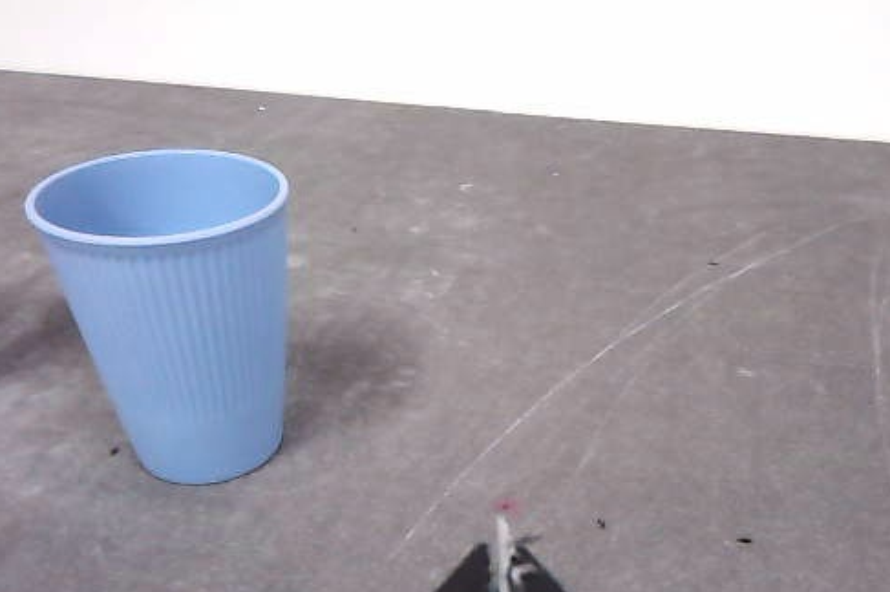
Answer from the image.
Input: What is the real-world size of the cup near (165,243) at its longest (cm)?
Output: 12.0 cm
Input: Please report the distance between the lens and the cup near (165,243). Report lengths in cm.
Output: 25.0 cm
